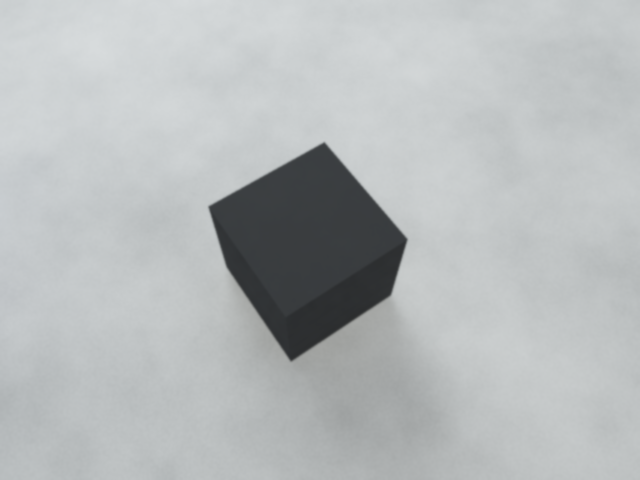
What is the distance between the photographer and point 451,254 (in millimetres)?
245

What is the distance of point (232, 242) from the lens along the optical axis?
0.639ft

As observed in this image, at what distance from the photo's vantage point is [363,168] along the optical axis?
0.264 m

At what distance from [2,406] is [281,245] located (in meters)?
0.118

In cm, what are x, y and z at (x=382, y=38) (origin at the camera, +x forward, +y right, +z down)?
(30.1, 3.1, -10.0)

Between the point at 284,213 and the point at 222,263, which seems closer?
the point at 284,213

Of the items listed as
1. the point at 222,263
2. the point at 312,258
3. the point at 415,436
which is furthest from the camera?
the point at 222,263

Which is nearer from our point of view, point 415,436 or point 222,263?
point 415,436

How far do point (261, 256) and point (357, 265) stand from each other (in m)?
0.031

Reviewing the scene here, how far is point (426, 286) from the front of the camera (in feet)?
0.782

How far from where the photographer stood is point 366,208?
0.656ft

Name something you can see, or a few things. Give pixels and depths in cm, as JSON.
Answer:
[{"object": "block", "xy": [308, 248], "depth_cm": 19.3}]

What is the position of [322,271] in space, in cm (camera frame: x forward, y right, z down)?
(18.9, 0.1, 1.0)

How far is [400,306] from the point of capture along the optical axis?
0.234 meters

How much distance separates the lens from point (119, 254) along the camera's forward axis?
244 mm

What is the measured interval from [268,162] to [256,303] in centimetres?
7.3

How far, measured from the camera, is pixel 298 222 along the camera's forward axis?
0.647 feet

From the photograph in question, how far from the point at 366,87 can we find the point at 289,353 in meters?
0.137
